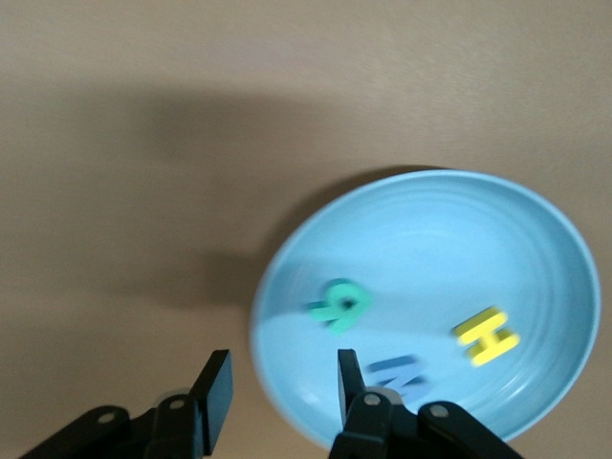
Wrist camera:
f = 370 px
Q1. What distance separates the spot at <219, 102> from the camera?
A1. 7.6 inches.

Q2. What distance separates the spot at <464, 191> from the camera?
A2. 7.8 inches.

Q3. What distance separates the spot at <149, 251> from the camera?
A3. 8.7 inches.

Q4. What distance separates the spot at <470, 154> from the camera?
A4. 8.0 inches.

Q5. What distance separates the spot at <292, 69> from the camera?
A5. 7.4 inches.

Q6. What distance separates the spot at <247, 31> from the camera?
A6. 7.2 inches.

